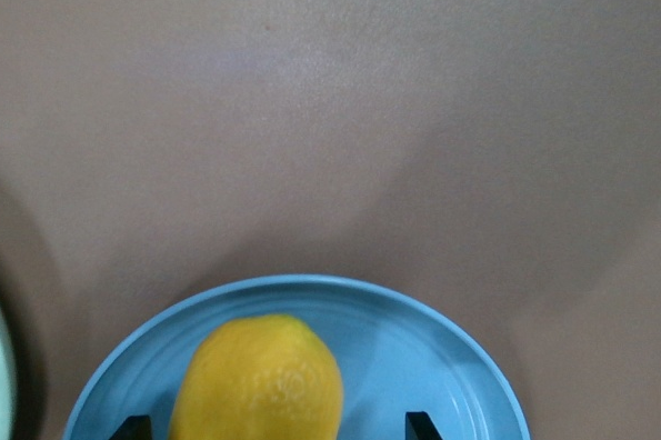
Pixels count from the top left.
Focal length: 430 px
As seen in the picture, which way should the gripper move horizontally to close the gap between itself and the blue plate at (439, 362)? right
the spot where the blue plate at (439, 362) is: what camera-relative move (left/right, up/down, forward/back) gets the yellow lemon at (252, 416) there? right 7.4 cm, up 0.6 cm and forward 4.8 cm
